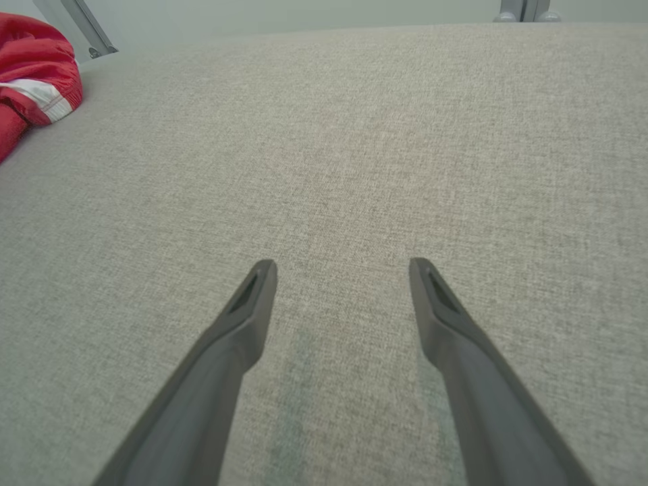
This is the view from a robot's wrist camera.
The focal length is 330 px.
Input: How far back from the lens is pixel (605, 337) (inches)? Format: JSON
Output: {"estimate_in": 4.2}
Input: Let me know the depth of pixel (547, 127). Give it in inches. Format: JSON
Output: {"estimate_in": 6.6}
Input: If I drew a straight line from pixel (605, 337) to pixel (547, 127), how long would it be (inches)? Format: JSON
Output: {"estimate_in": 4.4}
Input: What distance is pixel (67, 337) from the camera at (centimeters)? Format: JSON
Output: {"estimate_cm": 16.2}
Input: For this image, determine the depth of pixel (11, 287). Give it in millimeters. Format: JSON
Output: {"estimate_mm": 193}
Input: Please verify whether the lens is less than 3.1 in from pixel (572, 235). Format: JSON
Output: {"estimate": false}
